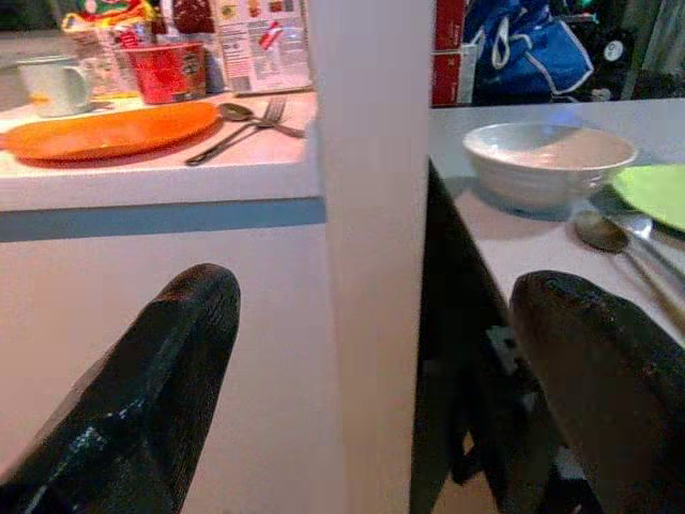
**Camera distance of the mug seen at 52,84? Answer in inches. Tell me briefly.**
Depth: 25.5 inches.

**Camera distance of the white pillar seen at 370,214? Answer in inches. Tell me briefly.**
Depth: 16.2 inches.

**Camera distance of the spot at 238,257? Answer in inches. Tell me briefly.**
Depth: 18.2 inches.

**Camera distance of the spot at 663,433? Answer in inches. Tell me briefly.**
Depth: 2.4 inches.

